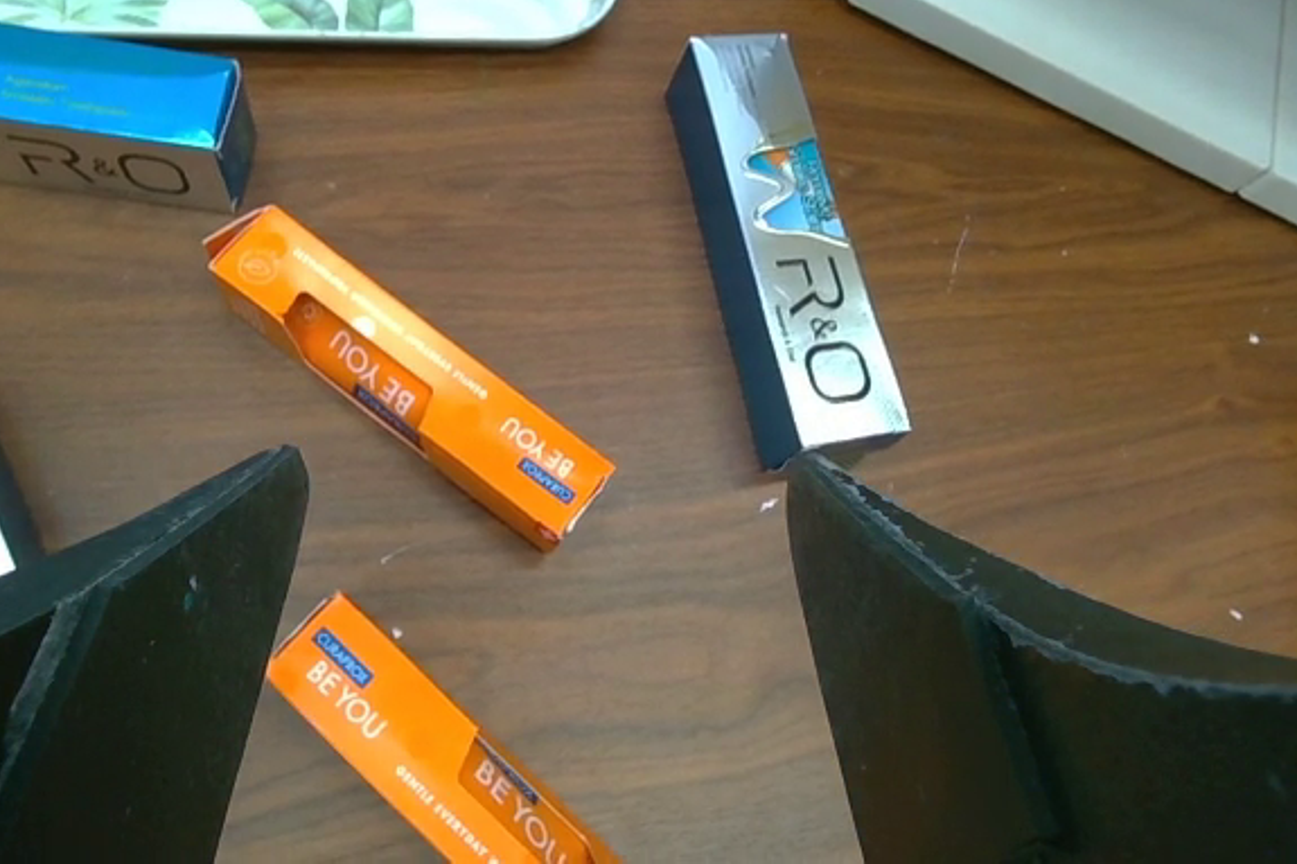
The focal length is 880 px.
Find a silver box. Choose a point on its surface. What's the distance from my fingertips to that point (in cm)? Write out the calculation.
Where the fingertips would meet: at (542, 475), depth: about 14.8 cm
Silver box: at (815, 368), depth: about 33.5 cm
Ahead = object depth - fingertip depth = 33.5 - 14.8 = 18.7 cm
Right of the fingertips: about 9.3 cm
Down from the fingertips: about -1.0 cm
Straight-line distance = sqrt(ahead^2 + right^2 + down^2) = sqrt(18.7^2 + 9.3^2 + (-1.0)^2) = 20.9 cm
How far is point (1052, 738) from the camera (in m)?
0.07
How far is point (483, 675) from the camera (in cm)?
31.0
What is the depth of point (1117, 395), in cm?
40.4
